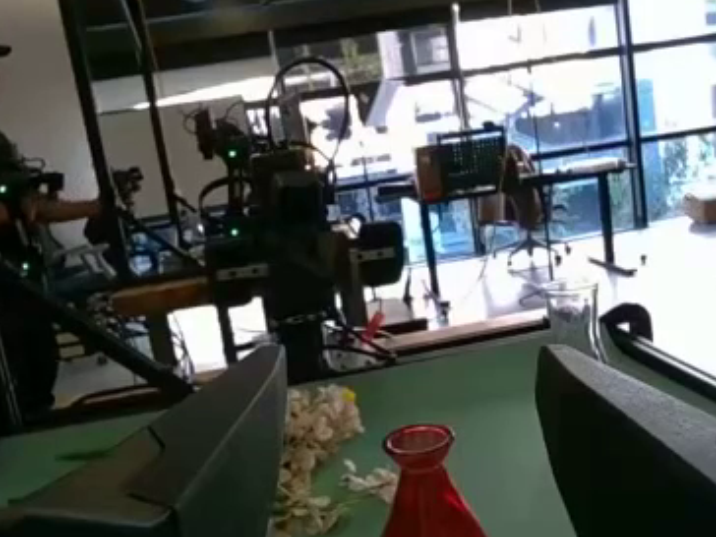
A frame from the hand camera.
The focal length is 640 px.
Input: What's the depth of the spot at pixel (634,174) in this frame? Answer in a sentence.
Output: The camera sees the spot at pixel (634,174) at a depth of 470.9 cm.
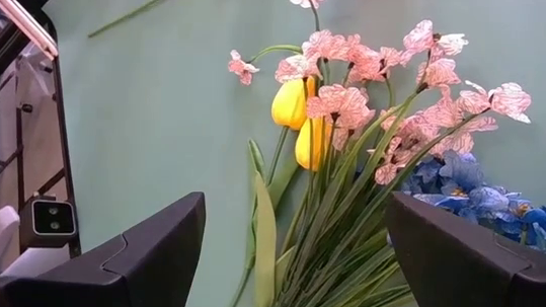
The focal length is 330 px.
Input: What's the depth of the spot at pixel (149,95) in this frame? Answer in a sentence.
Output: The camera sees the spot at pixel (149,95) at a depth of 38.9 cm.
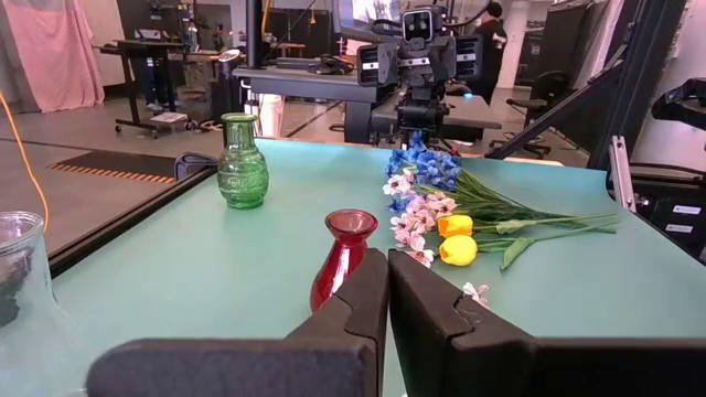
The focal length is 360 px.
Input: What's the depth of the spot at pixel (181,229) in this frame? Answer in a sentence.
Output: The camera sees the spot at pixel (181,229) at a depth of 46.0 cm.
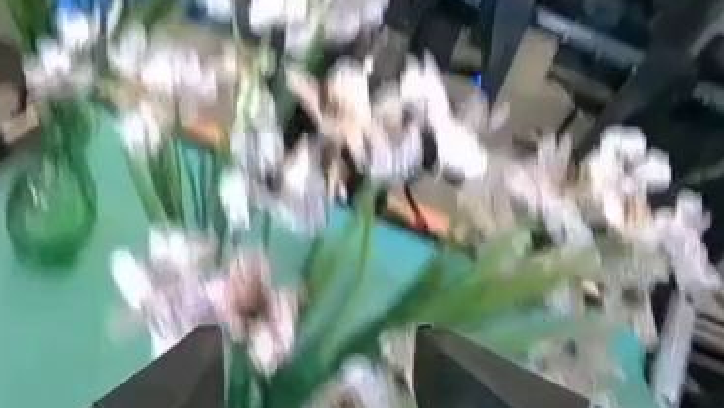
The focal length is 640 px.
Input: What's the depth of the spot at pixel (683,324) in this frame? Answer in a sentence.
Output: The camera sees the spot at pixel (683,324) at a depth of 75.5 cm.
